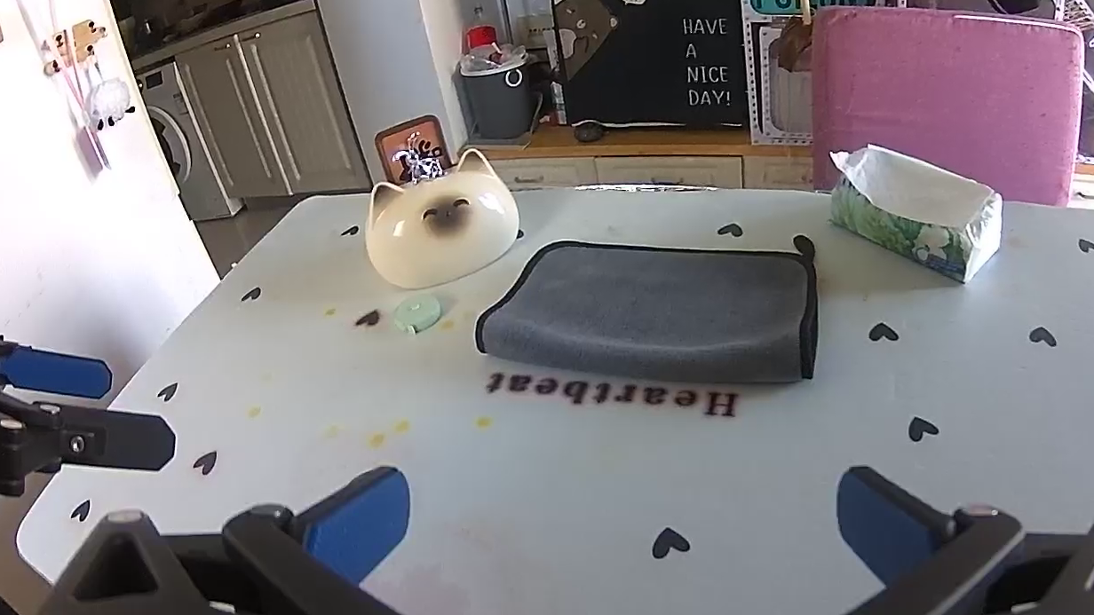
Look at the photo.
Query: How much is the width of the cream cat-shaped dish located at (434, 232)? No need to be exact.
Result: Approx. 11 centimeters.
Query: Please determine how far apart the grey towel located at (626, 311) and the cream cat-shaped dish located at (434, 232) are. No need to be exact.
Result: Approx. 23 centimeters.
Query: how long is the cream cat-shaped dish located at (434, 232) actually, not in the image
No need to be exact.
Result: Approx. 17 centimeters.
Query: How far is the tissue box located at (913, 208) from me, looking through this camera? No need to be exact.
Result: Approx. 59 centimeters.
